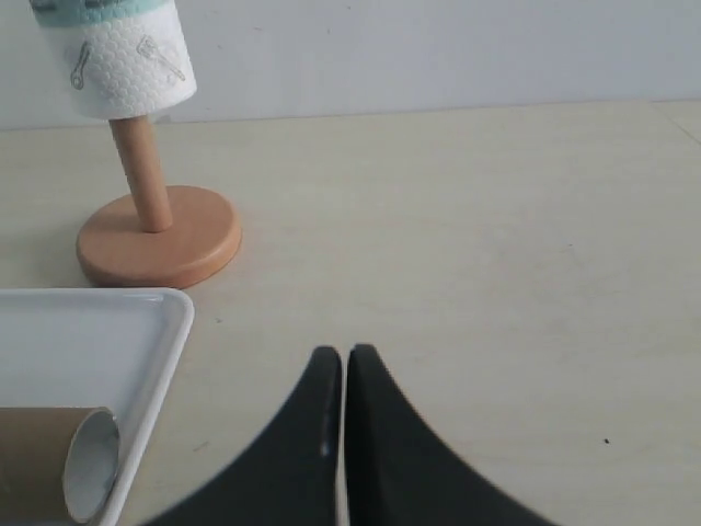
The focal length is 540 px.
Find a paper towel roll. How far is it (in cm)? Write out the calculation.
Pixel: (121, 49)
Edge pixels: (58, 65), (182, 32)
Apparent size = √((182 − 58)² + (65 − 32)²) = 128 px
Physical size ≈ 7.8 cm
Depth = focal length × physical size / apparent size = 540 × 7.8 / 128 = 32.9 cm
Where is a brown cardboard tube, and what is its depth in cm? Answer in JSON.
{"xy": [59, 452], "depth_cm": 23.4}
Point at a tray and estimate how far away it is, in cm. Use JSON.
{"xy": [91, 347], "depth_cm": 36.3}
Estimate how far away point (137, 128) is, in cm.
38.5
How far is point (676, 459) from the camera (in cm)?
27.9
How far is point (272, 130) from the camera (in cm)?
64.1
